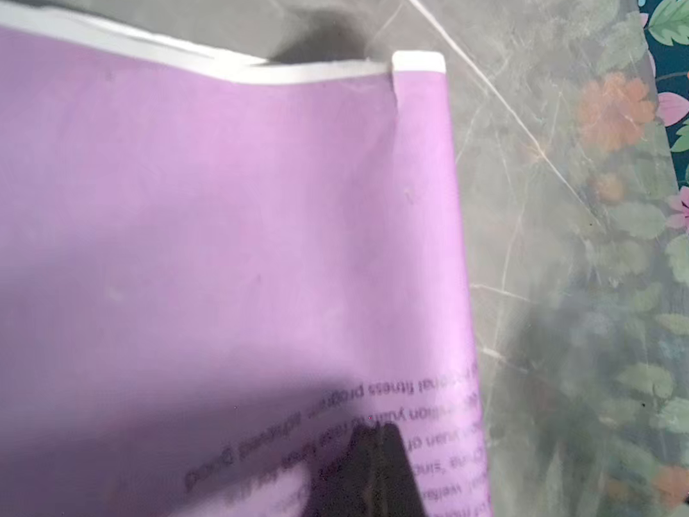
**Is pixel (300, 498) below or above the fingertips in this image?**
below

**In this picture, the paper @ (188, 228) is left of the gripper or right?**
left

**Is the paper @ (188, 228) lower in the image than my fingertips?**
no

